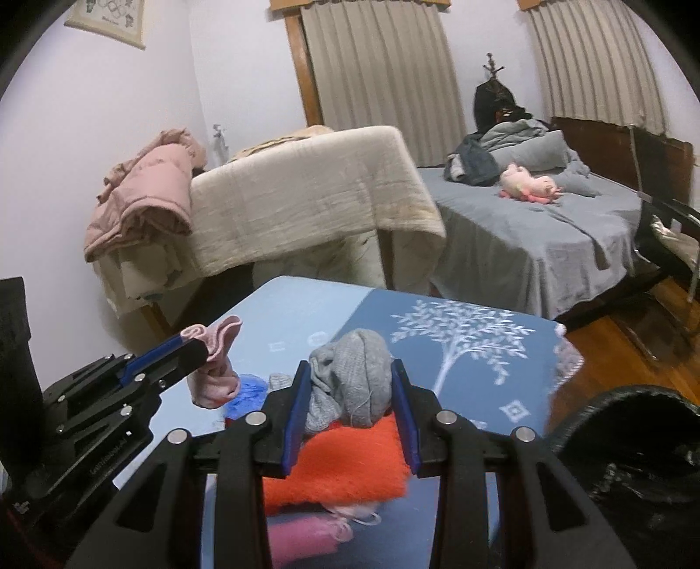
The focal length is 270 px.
What's the camera's distance to pixel 484,112? Measure in feet.
7.0
From the camera's point of view, is pixel 330,120 or pixel 196,210 farther away?
pixel 330,120
how far away is pixel 471,126 from the camera in this shot
Measure in feet.
7.6
Which lies at the greater depth: pixel 330,89 or pixel 358,225?
pixel 330,89
Estimate how far from the lens pixel 478,93 is. Measure in feet.
6.7
If I drew a straight line from pixel 330,120 to pixel 484,112, how long would it be? Measure in feet.
5.5
